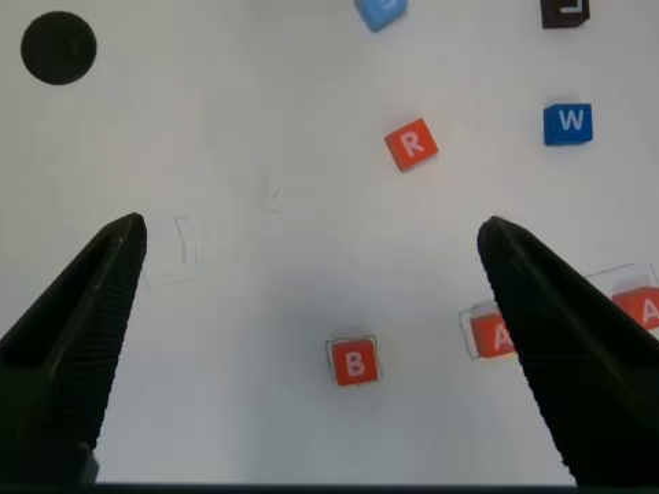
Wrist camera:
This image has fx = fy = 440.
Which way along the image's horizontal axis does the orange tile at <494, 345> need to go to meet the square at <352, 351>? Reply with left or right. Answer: left
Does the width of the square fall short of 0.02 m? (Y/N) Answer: N
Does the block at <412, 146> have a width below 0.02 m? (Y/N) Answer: N
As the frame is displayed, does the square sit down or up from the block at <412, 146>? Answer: down
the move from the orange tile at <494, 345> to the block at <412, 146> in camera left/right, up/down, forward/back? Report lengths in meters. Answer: 0.062 m left; 0.151 m up; 0.002 m forward
